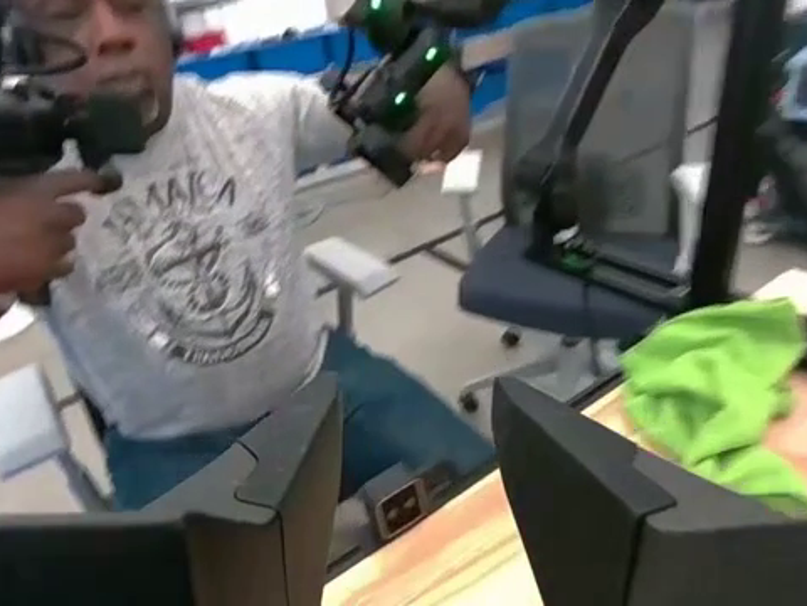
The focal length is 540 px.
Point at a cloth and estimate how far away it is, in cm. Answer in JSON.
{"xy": [710, 367], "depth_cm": 50.8}
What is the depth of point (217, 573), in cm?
4.1
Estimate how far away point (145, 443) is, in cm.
85.8
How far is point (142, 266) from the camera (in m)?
0.701
